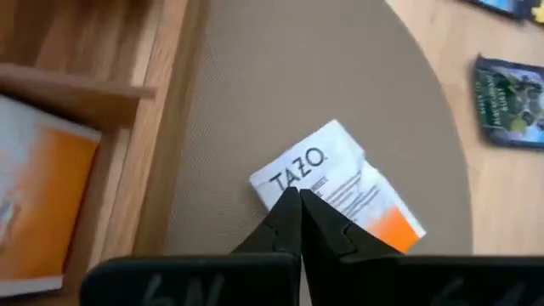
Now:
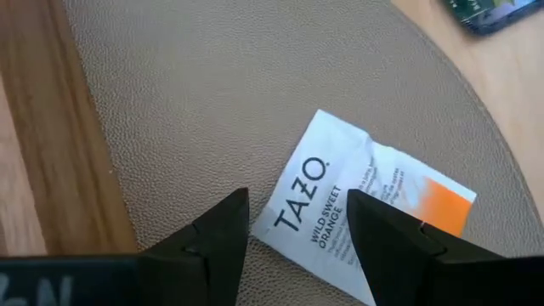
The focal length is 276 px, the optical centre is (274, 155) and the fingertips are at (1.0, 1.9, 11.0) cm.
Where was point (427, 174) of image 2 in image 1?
[395, 202]
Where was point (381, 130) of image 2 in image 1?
[374, 154]
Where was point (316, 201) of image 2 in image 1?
[306, 181]
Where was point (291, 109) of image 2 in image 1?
[317, 109]
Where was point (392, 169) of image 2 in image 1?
[371, 184]
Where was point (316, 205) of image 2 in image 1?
[304, 183]
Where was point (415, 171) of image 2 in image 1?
[387, 194]
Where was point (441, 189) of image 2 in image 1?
[402, 216]
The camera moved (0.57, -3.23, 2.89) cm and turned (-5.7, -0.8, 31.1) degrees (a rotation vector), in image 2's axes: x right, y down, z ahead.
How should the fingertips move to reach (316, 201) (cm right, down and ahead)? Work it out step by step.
Match in image 1: (306, 181)
Lens distortion: small
Corrected for the turn = (306, 181) rotated by (5.7, 0.8, -31.1) degrees = (311, 134)
Shift in y = 134 - 201 = -67 px
Pixels from centre = 134 - 155 = -21 px
Depth = (focal length * move down - pixels from centre * move ahead) / shift = (276 * (-3.23) - (-21) * 2.89) / (-67) = (-891.48 - (-60.69)) / (-67) = -830.79 / (-67) = 12.4 cm
Right of the camera = (x - centre x) * depth / focal length = (316 - 274) * 12.4 / 276 = 1.9 cm
Down from the camera = (y - centre y) * depth / focal length = (201 - 155) * 12.4 / 276 = 2.1 cm
From the fingertips = (right, down, depth) - fingertips = (1.9, 2.1, 12.4) - (1.0, 1.9, 11.0) = (0.9, 0.2, 1.4) cm
If I closed now, would that point be between the fingertips? maybe
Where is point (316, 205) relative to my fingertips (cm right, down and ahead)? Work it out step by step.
Match in image 1: (304, 183)
Lens distortion: small
Corrected for the turn = (304, 183) rotated by (5.7, 0.8, -31.1) degrees = (311, 136)
Shift in y = 136 - 205 = -69 px
Pixels from centre = 136 - 155 = -19 px
Depth = (focal length * move down - pixels from centre * move ahead) / shift = (276 * (-3.23) - (-19) * 2.89) / (-69) = (-891.48 - (-54.91)) / (-69) = -836.57 / (-69) = 12.1 cm
Right of the camera = (x - centre x) * depth / focal length = (316 - 274) * 12.1 / 276 = 1.8 cm
Down from the camera = (y - centre y) * depth / focal length = (205 - 155) * 12.1 / 276 = 2.2 cm
From the fingertips = (right, down, depth) - fingertips = (1.8, 2.2, 12.1) - (1.0, 1.9, 11.0) = (0.8, 0.3, 1.1) cm
If I closed now, would that point be between the fingertips? maybe
